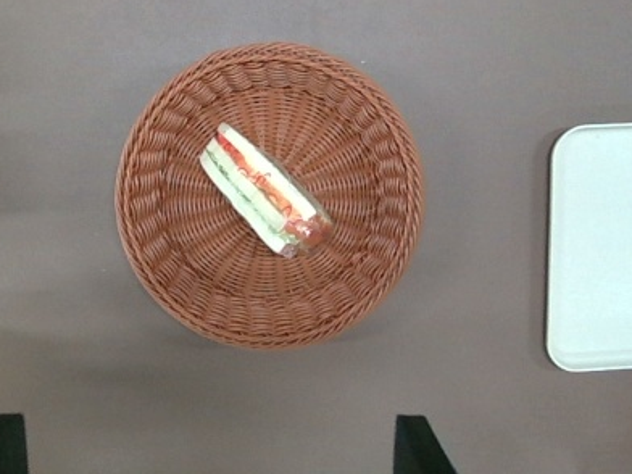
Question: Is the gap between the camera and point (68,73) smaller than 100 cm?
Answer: Yep

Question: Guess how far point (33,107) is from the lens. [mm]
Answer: 582

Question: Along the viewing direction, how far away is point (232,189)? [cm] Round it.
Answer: 56

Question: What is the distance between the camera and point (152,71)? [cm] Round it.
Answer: 59

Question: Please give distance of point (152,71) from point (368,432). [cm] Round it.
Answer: 43

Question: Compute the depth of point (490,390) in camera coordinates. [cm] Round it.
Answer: 68

